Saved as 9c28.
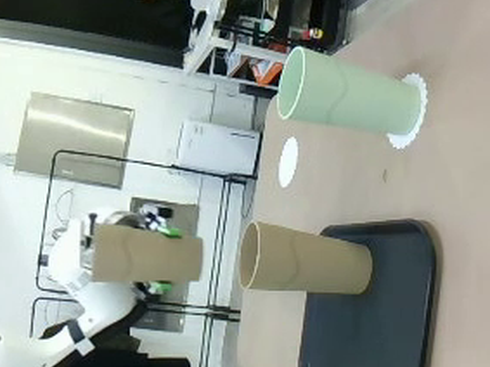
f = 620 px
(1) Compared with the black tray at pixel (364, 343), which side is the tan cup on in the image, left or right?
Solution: left
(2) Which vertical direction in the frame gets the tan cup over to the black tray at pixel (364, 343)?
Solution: down
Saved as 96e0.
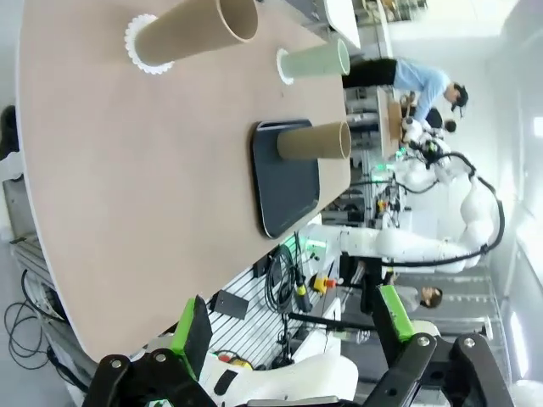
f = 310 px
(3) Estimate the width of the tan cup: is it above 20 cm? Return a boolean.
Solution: false
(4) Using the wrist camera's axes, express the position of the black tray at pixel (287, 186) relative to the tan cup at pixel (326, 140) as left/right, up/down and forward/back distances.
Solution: 8.0 cm left, 9.1 cm down, 12.3 cm forward
